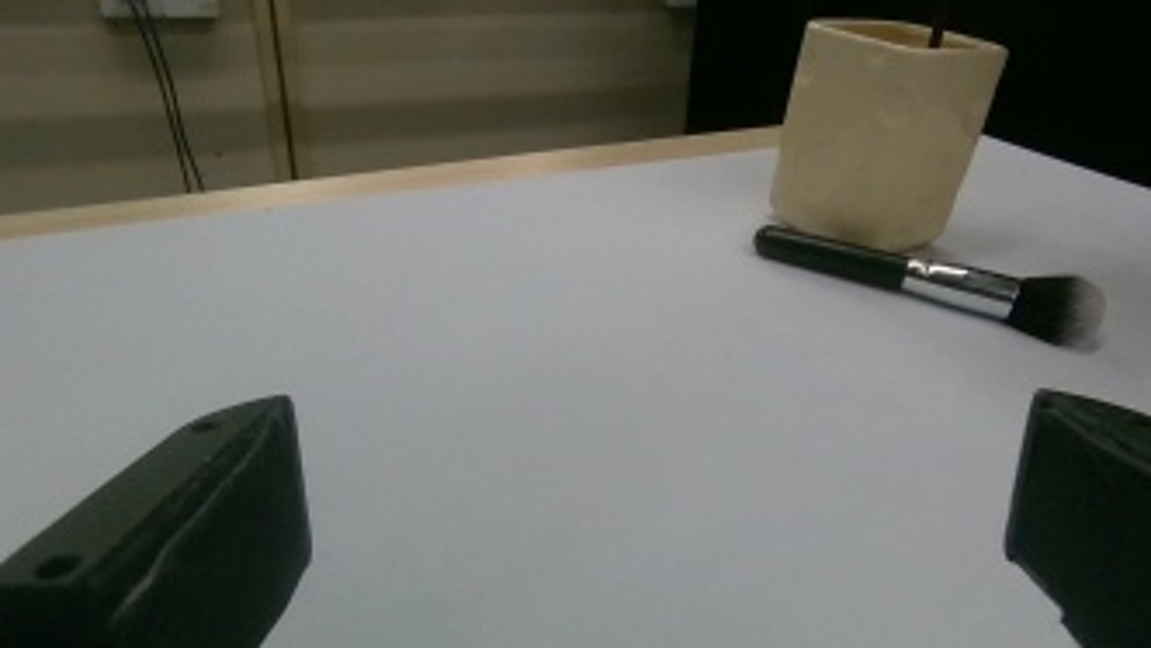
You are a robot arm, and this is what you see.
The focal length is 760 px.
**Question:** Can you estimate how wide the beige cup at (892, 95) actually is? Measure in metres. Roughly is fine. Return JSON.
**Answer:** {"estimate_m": 0.10}

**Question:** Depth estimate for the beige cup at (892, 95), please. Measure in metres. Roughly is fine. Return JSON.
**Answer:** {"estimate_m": 0.36}

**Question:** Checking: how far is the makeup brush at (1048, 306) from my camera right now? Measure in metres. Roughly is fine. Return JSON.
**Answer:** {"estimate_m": 0.34}

